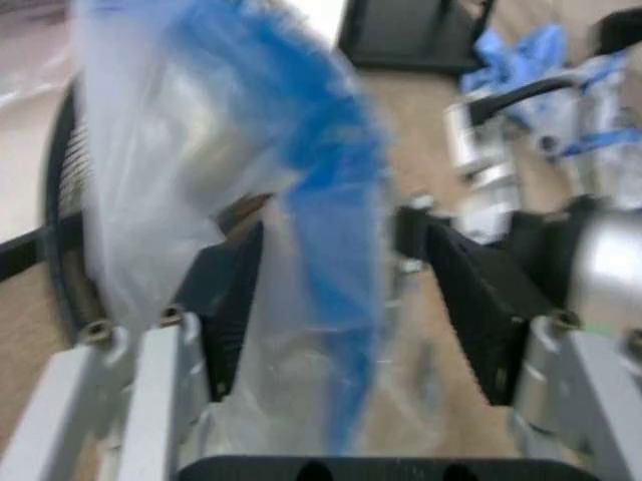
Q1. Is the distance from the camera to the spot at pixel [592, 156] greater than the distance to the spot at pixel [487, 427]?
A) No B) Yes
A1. B) Yes

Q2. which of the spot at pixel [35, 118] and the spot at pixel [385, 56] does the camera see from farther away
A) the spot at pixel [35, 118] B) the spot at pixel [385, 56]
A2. B) the spot at pixel [385, 56]

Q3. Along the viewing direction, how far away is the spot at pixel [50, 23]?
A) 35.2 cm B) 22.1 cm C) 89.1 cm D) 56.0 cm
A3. A) 35.2 cm

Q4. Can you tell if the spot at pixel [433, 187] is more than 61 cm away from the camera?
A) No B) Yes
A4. B) Yes

